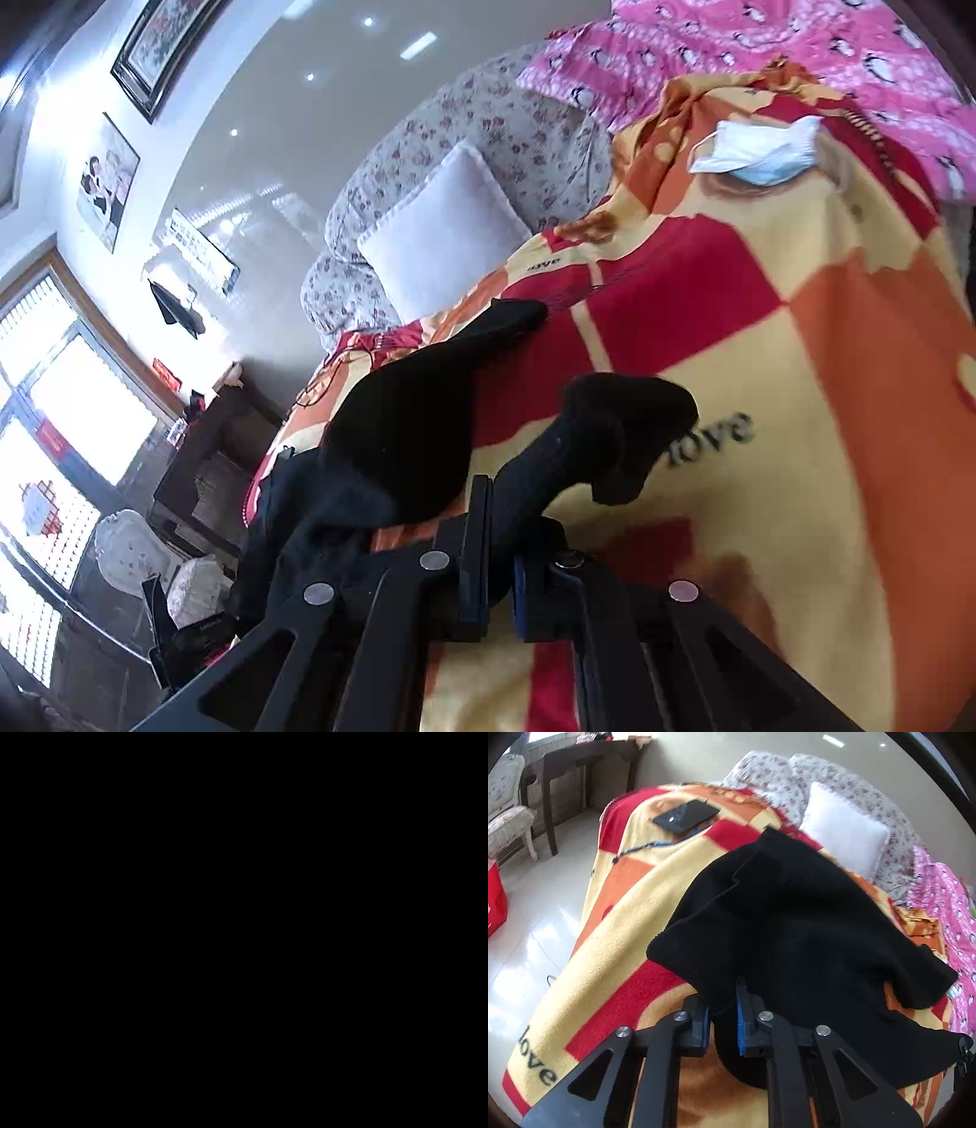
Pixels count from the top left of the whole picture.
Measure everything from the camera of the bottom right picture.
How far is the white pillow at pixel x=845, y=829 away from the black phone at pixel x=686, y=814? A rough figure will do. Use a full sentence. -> The direct distance between the white pillow at pixel x=845, y=829 and the black phone at pixel x=686, y=814 works out to 592 mm.
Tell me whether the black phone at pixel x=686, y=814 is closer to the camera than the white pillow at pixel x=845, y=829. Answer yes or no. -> yes
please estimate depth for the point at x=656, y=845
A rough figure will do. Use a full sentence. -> The distance from the camera to the point at x=656, y=845 is 325 mm.
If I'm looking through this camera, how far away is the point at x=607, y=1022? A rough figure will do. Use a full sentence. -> From where the picture was taken, the point at x=607, y=1022 is about 106 mm away.
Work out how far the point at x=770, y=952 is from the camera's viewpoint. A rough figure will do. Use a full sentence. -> Along the camera's viewing axis, the point at x=770, y=952 is 158 mm out.
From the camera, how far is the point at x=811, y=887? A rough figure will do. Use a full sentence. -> From the lens, the point at x=811, y=887 is about 189 mm away.
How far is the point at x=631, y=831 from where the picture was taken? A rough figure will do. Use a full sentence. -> The depth of the point at x=631, y=831 is 337 mm.
